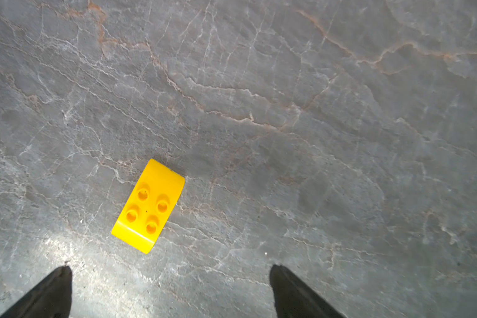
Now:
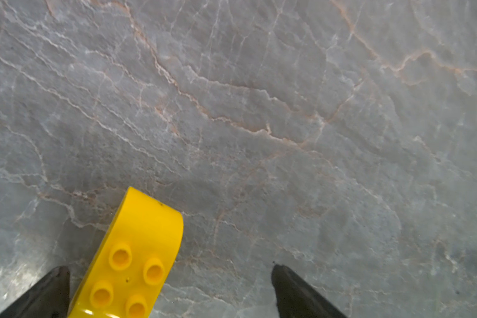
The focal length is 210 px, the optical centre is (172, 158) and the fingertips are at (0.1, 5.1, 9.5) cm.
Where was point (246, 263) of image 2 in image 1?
[235, 216]
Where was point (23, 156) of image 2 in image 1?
[90, 140]
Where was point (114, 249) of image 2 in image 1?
[139, 191]
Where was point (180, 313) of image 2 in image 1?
[187, 245]
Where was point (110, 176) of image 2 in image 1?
[139, 152]
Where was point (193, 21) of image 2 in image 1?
[191, 47]
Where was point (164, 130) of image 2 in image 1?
[173, 121]
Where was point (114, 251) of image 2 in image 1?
[139, 192]
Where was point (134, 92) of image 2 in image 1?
[153, 98]
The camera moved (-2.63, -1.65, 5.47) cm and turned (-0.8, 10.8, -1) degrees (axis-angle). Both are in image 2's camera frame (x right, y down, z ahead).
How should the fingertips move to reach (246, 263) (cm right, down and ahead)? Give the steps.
In image 1: (235, 216)
Lens distortion: small
Without the rotation = (235, 216) rotated by (0.8, -10.8, 1) degrees = (193, 211)
Shift in x = 193 - 246 = -53 px
Pixels from centre = 193 - 172 = 21 px
Depth = (focal length × move right - pixels from centre × move ahead) / shift = (210 × (-2.63) - 21 × 5.47) / (-53) = (-552.3 - 114.87) / (-53) = -667.17 / (-53) = 12.6 cm
Right of the camera ≈ 4.5 cm
Down from the camera ≈ 5.9 cm
Offset = (right, down, depth) - fingertips = (4.5, 5.9, 12.6) - (0.1, 5.1, 9.5) = (4.4, 0.8, 3.1) cm
Between the fingers? no
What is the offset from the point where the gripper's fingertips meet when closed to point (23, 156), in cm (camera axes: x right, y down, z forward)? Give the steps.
In image 1: (90, 140)
Lens distortion: small
Without the rotation = (90, 140) rotated by (0.8, -10.8, 1) degrees = (40, 133)
Shift in y = 133 - 156 = -23 px
Pixels from centre = 133 - 158 = -25 px
Depth = (focal length × move down - pixels from centre × move ahead) / shift = (210 × (-1.65) - (-25) × 5.47) / (-23) = (-346.5 - (-136.75)) / (-23) = -209.75 / (-23) = 9.1 cm
Right of the camera = (x - centre x) × depth / focal length = (23 - 172) × 9.1 / 210 = -6.5 cm
Down from the camera = (y - centre y) × depth / focal length = (156 - 158) × 9.1 / 210 = -0.1 cm
Offset = (right, down, depth) - fingertips = (-6.5, -0.1, 9.1) - (0.1, 5.1, 9.5) = (-6.6, -5.2, -0.4) cm
Between the fingers? no
